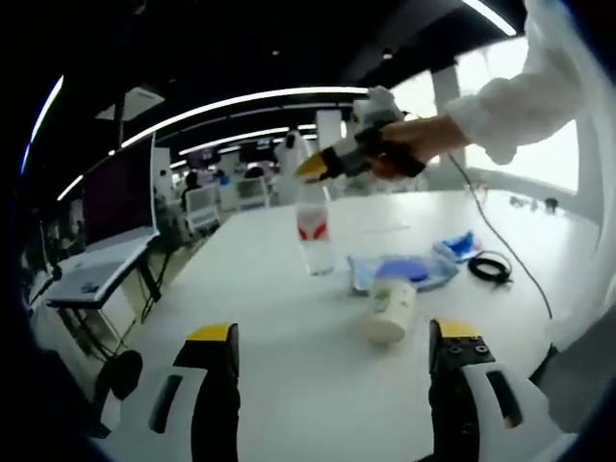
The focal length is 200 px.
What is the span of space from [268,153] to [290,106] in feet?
7.284

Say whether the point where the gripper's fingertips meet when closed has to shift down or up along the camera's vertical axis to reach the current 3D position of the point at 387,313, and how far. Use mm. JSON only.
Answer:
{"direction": "down", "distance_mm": 43}

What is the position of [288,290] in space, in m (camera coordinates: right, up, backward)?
(-0.079, -0.105, -0.391)

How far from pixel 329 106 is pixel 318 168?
220.54 inches

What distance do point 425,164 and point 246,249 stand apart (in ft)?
1.784

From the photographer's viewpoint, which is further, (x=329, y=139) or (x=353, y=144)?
(x=329, y=139)

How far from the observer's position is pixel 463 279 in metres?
0.351

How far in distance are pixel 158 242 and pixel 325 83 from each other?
4638 millimetres

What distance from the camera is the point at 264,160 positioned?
321.4 centimetres

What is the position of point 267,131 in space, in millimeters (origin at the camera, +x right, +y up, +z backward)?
(-1636, 2823, -4780)

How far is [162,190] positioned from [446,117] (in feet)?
19.290

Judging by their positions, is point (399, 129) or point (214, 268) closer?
point (399, 129)

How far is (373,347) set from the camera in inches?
9.58

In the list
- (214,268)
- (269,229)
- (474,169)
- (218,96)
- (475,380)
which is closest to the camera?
(475,380)

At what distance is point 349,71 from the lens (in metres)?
3.066

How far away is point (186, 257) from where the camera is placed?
8.240ft

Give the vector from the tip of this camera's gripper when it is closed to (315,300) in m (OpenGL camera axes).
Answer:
(-0.021, -0.064, -0.232)

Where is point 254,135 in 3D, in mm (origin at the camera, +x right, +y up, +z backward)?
(-1965, 2713, -4723)

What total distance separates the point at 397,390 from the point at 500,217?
0.916 metres

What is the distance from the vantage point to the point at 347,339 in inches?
10.43

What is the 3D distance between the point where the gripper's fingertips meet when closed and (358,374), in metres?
0.148

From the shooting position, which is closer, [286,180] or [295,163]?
[286,180]

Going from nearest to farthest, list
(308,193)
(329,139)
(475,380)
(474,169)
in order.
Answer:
(475,380), (308,193), (474,169), (329,139)

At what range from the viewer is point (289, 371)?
0.217m

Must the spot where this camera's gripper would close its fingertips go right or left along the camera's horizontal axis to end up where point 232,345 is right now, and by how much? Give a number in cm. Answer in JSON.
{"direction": "left", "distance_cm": 4.5}

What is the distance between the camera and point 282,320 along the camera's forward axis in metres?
0.312

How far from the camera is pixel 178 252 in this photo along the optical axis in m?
2.715
